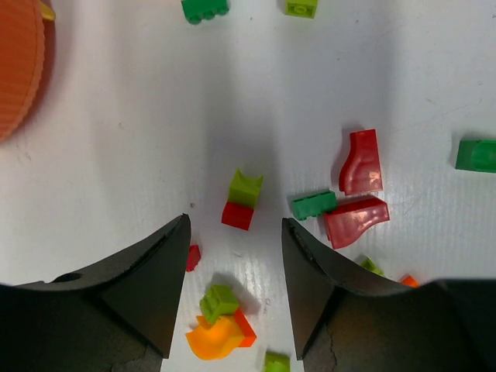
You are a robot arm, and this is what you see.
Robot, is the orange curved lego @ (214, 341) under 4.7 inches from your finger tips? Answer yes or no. yes
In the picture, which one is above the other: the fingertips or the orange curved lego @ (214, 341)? the fingertips
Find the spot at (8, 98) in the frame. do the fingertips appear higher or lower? lower
